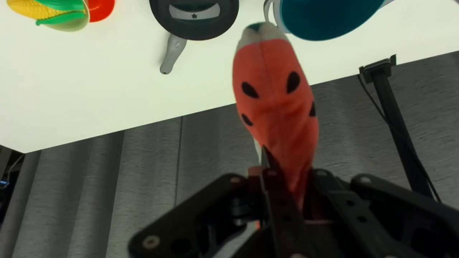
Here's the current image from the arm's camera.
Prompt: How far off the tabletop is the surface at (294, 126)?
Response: about 278 mm

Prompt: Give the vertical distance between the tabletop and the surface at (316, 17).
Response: about 64 mm

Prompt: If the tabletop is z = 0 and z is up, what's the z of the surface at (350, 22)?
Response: about 77 mm

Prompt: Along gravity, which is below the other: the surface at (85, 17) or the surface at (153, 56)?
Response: the surface at (153, 56)

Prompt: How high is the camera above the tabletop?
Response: about 338 mm

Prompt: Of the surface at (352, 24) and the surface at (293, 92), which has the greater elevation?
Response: the surface at (293, 92)

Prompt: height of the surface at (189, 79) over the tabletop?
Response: about 0 mm

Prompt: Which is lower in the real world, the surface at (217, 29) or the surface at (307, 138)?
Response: the surface at (217, 29)

